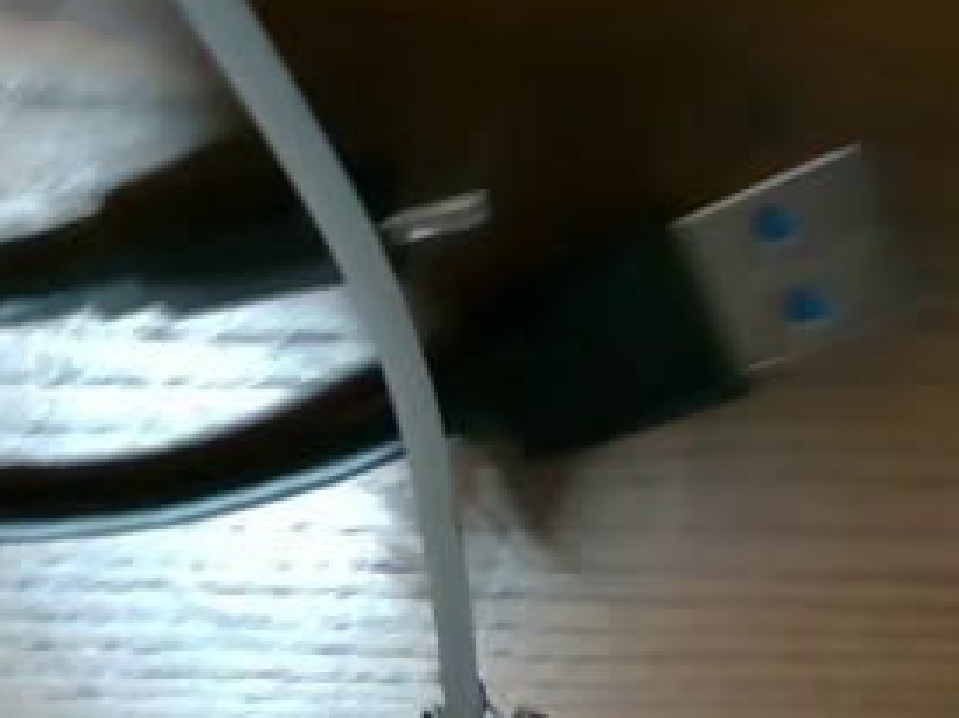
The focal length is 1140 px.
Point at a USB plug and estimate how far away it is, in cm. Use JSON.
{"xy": [621, 344], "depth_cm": 8.8}
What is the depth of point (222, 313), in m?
0.09
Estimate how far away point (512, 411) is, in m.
0.09
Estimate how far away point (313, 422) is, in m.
0.10
